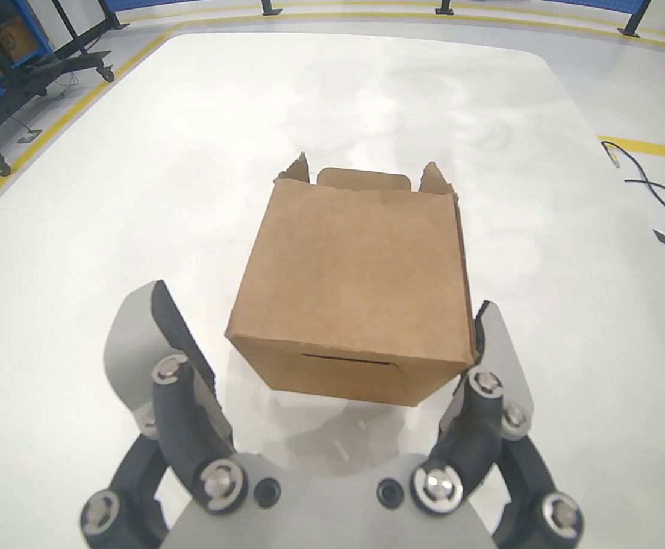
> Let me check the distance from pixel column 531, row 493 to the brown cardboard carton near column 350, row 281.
About 7.6 cm.
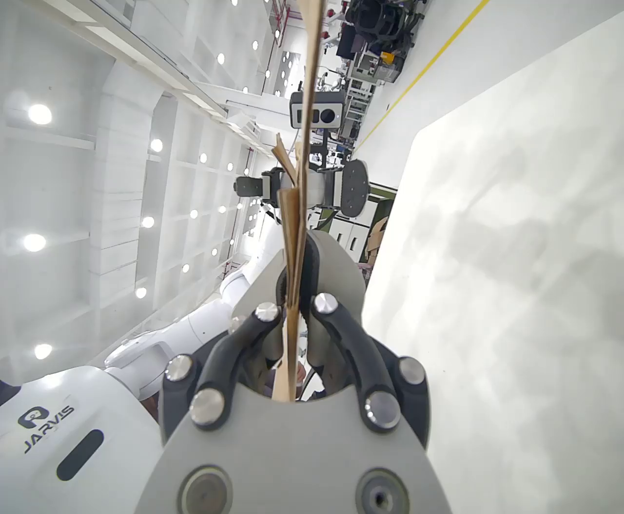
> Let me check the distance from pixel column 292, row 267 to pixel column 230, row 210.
About 767.0 cm.
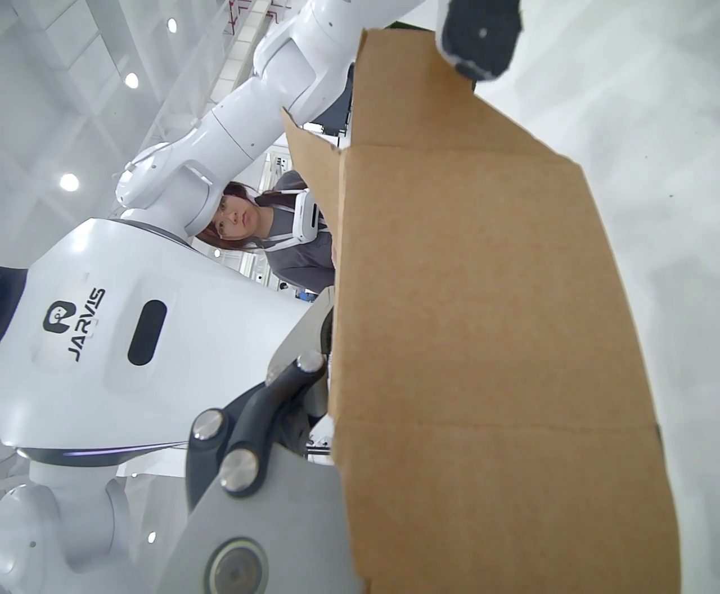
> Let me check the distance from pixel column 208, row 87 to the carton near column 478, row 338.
About 721.8 cm.
